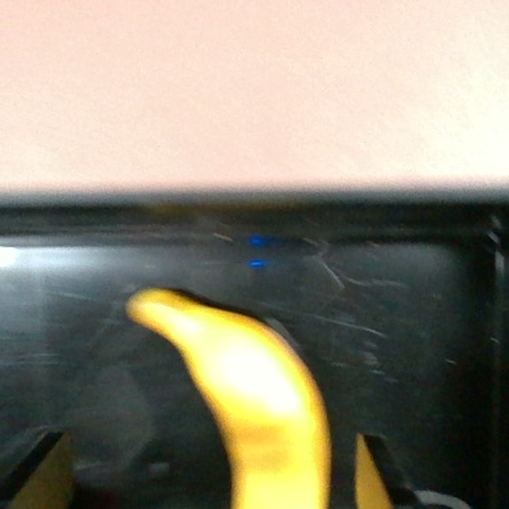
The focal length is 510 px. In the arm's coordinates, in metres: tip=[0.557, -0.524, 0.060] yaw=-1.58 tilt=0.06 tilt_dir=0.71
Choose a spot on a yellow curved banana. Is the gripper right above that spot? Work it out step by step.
Yellow curved banana: at (258, 389)
Going straight down, the gripper lands at: (224, 425)
Offset right in the picture ≈ 0.014 m
Offset up in the picture ≈ 0.015 m
Picture right, in the arm's axes = (cos(yaw), sin(yaw)) = (cos(-1.58), sin(-1.58)) = (-0.009, -1.000)
Picture up, in the arm's axes = (-sin(yaw), cos(yaw)) = (1.000, -0.009)
Move = offset right × picture right + offset up × picture up = 0.014 × (-0.009, -1.000) + 0.015 × (1.000, -0.009) = (0.015, -0.014) m
Goal = tip + move = (0.557, -0.524) + (0.015, -0.014) = (0.572, -0.538) m
Distance to move = √(0.015² + (-0.014)²) = 0.021 m
Lined up (within 0.02 m)? 0.021 ≥ 0.02, so no
